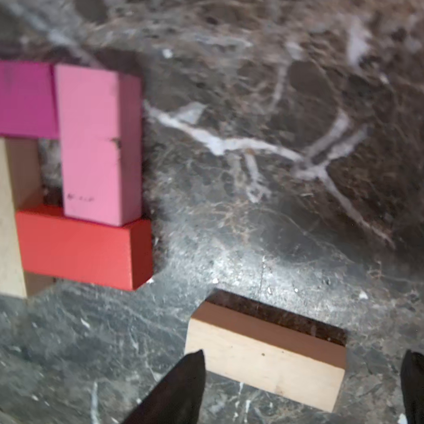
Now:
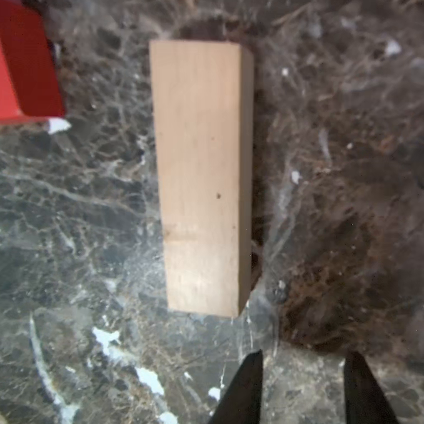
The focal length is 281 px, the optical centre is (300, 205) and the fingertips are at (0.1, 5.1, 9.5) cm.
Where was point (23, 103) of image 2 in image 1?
[134, 283]
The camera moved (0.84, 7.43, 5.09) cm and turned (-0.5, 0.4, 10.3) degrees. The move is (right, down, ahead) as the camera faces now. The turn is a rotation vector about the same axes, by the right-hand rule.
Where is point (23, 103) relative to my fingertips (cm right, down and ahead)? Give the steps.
Match in image 1: (134, 283)
Lens distortion: small
Without the rotation = (134, 283) rotated by (0.5, -0.4, -10.3) degrees = (148, 309)
Parallax in y = 309 − 103 = 206 px
Pixels from centre = 309 − 205 = 104 px
Depth = (focal length × move down − pixels from centre × move ahead) / parallax = (281 × 7.43 − 104 × 5.09) / 206 = (2087.83 − 529.36) / 206 = 1558.47 / 206 = 7.6 cm
Right of the camera ≈ -7.5 cm
Down from the camera ≈ -2.6 cm
From the fingertips = (right, down, depth) − fingertips = (-7.5, -2.6, 7.6) − (0.1, 5.1, 9.5) = (-7.6, -7.7, -1.9) cm
Between the fingers? no
